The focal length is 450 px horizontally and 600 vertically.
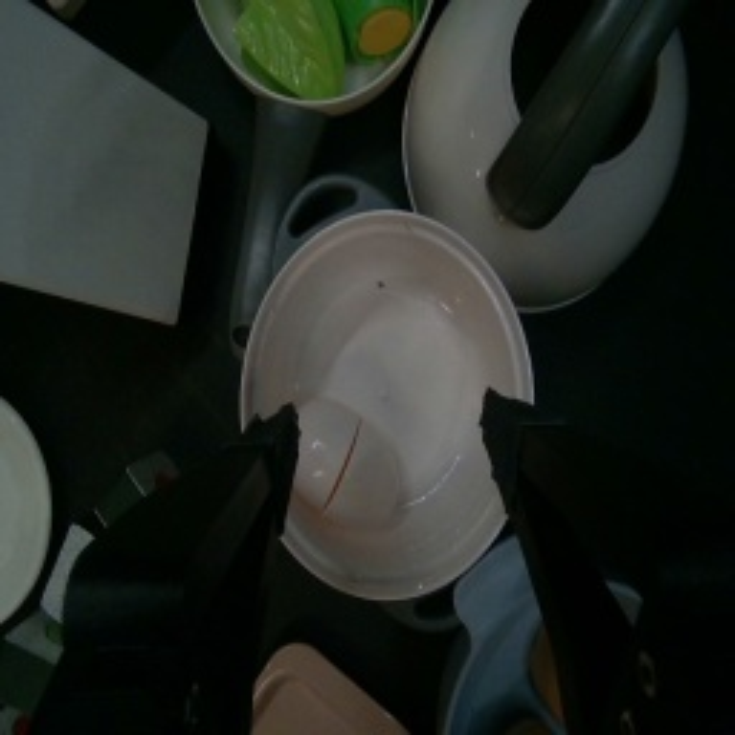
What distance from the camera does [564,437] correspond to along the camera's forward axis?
0.11 metres

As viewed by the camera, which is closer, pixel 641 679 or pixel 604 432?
pixel 641 679

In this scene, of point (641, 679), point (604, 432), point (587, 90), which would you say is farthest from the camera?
point (604, 432)

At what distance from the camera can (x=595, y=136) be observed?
13.5 centimetres

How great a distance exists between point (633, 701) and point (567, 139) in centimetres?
11.1

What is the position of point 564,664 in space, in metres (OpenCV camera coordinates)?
(0.045, 0.051, 0.103)

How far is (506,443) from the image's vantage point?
5.00 inches

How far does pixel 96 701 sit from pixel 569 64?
15.8 centimetres

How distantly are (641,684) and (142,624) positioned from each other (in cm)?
8.3

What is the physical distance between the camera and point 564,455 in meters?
0.10

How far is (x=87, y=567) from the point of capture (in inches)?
2.86

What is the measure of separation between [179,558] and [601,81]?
14.1 centimetres

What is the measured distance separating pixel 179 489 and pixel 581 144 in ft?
0.43

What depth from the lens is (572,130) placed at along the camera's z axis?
0.437 feet

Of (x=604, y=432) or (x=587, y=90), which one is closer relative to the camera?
(x=587, y=90)

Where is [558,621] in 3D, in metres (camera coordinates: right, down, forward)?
(0.045, 0.044, 0.104)

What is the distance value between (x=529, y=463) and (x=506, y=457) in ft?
0.05

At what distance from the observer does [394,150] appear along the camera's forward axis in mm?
234

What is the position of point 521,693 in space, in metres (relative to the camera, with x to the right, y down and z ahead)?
(0.075, 0.118, 0.217)

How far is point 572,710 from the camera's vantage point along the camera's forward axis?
0.329 ft

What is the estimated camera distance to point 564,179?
14.0cm

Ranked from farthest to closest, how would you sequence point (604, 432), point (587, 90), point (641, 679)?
point (604, 432)
point (587, 90)
point (641, 679)
